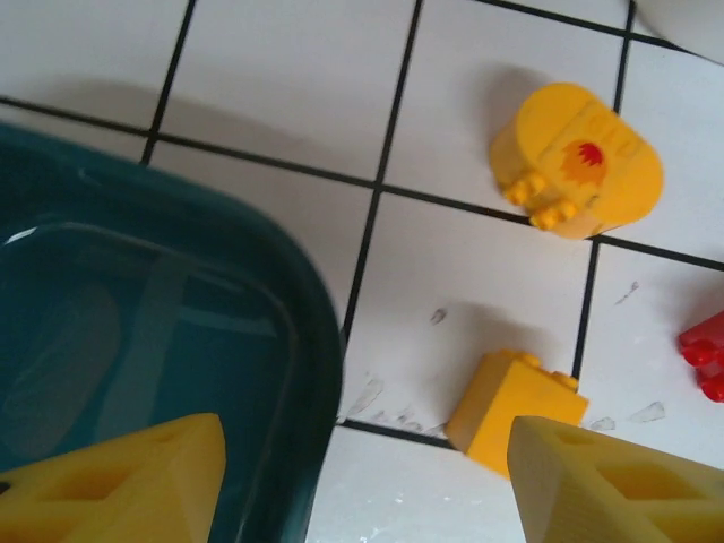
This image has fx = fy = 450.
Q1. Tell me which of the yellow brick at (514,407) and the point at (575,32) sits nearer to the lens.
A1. It looks like the yellow brick at (514,407) is nearer.

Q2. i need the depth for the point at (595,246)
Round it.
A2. Somewhere near 20 cm.

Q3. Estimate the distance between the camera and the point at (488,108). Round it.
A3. Around 20 cm.

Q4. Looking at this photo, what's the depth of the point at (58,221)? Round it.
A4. Around 18 cm.

